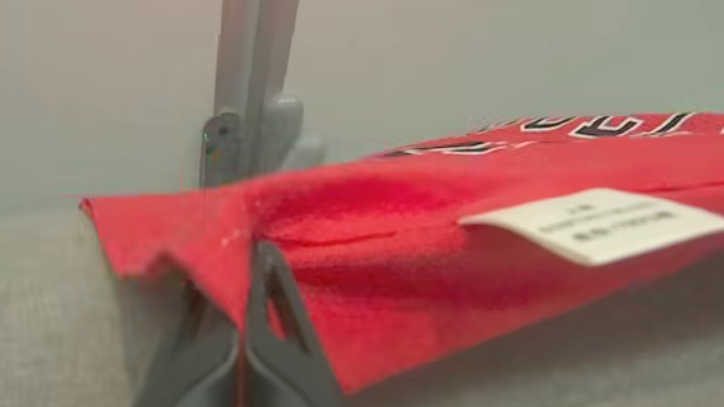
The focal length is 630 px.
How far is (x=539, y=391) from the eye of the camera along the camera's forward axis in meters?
0.17

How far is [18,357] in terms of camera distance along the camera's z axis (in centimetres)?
14.3

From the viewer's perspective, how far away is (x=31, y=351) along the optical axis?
146 millimetres

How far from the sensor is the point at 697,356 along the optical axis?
20.6 cm

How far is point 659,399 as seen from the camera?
7.17 inches

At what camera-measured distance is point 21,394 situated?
5.31 inches

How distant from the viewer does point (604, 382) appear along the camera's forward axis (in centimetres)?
18.3

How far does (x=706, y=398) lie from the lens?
7.35 inches
